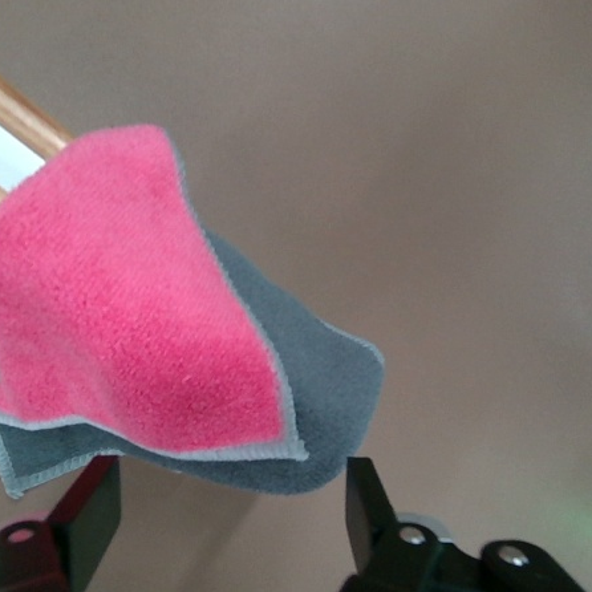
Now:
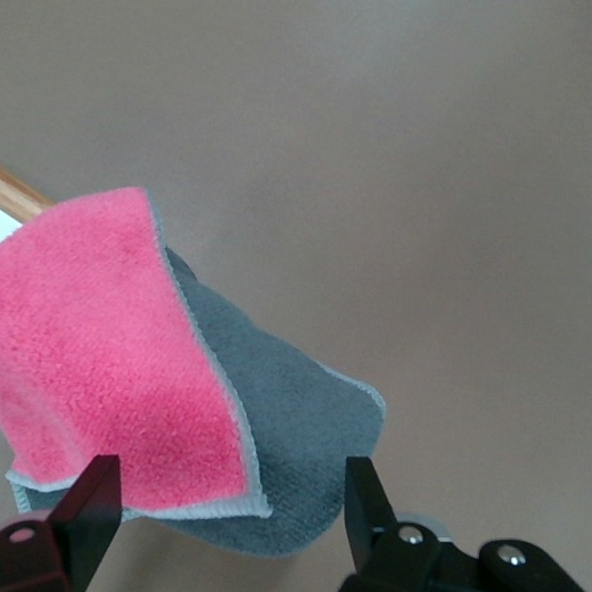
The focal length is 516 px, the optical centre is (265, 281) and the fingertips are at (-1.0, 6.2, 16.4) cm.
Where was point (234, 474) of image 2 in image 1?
[269, 421]
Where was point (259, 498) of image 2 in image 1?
[296, 443]
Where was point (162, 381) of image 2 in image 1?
[208, 330]
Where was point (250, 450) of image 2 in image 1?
[288, 399]
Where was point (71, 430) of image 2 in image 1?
[108, 373]
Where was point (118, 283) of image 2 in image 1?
[152, 227]
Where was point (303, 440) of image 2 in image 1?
[323, 391]
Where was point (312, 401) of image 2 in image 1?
[323, 355]
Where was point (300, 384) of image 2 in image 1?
[312, 338]
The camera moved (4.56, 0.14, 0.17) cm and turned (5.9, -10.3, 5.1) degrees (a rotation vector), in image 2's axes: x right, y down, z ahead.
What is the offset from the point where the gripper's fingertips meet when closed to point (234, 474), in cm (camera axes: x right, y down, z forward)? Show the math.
Match in image 1: (269, 421)
Lens distortion: small
Without the rotation = (269, 421) rotated by (-5.9, 10.3, -5.1) degrees = (380, 478)
Parallax in x = 380 - 234 = 146 px
Pixels from centre = 380 - 265 = 115 px
Depth = (focal length * move right - pixels from centre * move ahead) / parallax = (516 * 4.56 - 115 * 0.17) / 146 = (2352.96 - 19.55) / 146 = 2333.41 / 146 = 16.0 cm
Right of the camera = (x - centre x) * depth / focal length = (234 - 265) * 16.0 / 516 = -1.0 cm
Down from the camera = (y - centre y) * depth / focal length = (474 - 281) * 16.0 / 516 = 6.0 cm
From the fingertips = (right, down, depth) - fingertips = (-1.0, 6.0, 16.0) - (-1.0, 6.2, 16.4) = (0.0, -0.2, -0.4) cm
Is that point where the fingertips would close? yes
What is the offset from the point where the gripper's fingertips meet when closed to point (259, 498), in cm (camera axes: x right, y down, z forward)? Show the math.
Match in image 1: (296, 443)
Lens distortion: small
Without the rotation = (296, 443) rotated by (-5.9, 10.3, -5.1) degrees = (412, 502)
Parallax in x = 412 - 259 = 153 px
Pixels from centre = 412 - 265 = 147 px
Depth = (focal length * move right - pixels from centre * move ahead) / parallax = (516 * 4.56 - 147 * 0.17) / 153 = (2352.96 - 24.99) / 153 = 2327.97 / 153 = 15.2 cm
Right of the camera = (x - centre x) * depth / focal length = (259 - 265) * 15.2 / 516 = -0.2 cm
Down from the camera = (y - centre y) * depth / focal length = (498 - 281) * 15.2 / 516 = 6.4 cm
From the fingertips = (right, down, depth) - fingertips = (-0.2, 6.4, 15.2) - (-1.0, 6.2, 16.4) = (0.8, 0.2, -1.2) cm
Is that point where the fingertips would close? yes
